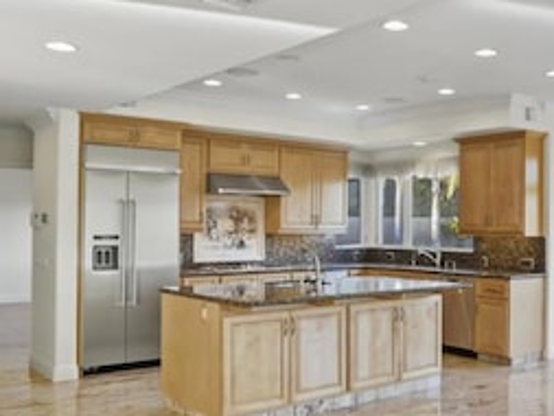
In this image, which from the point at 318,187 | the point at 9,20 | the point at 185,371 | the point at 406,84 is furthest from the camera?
the point at 318,187

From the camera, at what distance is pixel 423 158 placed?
8.15 meters

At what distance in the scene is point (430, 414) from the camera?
16.3ft

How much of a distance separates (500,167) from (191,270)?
347 cm

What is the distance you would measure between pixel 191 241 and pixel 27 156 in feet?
6.61

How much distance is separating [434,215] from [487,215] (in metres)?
1.17

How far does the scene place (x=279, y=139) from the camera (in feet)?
26.0

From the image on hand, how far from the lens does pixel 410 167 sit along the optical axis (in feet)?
27.4

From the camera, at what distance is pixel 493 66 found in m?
5.24

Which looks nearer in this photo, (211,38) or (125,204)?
(211,38)

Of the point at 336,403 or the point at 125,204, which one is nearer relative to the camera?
the point at 336,403

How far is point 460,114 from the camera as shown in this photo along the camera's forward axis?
6.95 m

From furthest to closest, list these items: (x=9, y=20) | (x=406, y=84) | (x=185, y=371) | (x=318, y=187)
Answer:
(x=318, y=187) > (x=406, y=84) > (x=185, y=371) > (x=9, y=20)

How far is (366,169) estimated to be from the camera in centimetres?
895

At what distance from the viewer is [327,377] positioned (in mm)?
5082

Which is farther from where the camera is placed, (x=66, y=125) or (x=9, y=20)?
(x=66, y=125)

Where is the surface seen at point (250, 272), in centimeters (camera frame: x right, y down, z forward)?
(-24, 71, 762)

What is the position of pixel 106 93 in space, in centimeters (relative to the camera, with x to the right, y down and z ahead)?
(-128, -89, 559)

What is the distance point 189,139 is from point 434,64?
121 inches

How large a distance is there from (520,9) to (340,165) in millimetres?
4798

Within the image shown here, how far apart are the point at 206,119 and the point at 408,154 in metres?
2.59

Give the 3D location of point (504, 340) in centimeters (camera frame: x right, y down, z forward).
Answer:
(230, 134, 657)

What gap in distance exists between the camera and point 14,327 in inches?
392
